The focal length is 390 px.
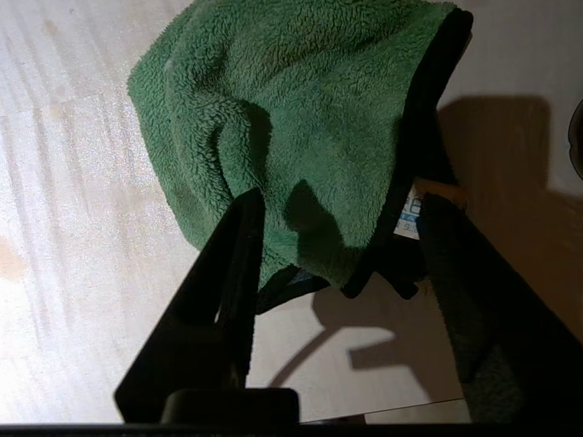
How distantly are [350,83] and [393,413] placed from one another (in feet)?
0.615

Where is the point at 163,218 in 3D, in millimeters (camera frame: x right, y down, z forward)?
(-71, 0, 223)

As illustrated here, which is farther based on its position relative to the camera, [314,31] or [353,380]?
[353,380]

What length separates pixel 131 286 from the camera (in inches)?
9.10

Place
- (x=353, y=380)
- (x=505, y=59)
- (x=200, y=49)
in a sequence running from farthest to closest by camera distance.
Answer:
(x=353, y=380) > (x=505, y=59) > (x=200, y=49)

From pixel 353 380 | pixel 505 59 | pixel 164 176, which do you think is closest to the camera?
pixel 164 176

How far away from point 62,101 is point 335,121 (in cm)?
16.3

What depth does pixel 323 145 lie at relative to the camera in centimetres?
13.8

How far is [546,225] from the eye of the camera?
7.90 inches

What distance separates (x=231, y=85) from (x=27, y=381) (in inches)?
9.14

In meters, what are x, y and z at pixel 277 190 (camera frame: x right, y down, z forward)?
(-0.005, -0.010, 0.144)

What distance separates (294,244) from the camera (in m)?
0.145

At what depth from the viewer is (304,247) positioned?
14.4cm

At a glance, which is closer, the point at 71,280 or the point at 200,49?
the point at 200,49

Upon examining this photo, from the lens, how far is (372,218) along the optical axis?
5.23 inches

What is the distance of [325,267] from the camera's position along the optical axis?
143mm

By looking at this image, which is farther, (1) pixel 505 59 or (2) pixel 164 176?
(1) pixel 505 59

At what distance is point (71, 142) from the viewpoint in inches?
8.69

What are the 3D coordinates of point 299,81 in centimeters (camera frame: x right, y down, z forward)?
(0.3, -4.9, 14.0)

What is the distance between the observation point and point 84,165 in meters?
0.222

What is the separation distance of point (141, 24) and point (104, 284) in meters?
0.145

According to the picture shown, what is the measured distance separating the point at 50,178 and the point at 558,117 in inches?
10.80

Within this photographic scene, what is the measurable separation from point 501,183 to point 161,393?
0.640ft
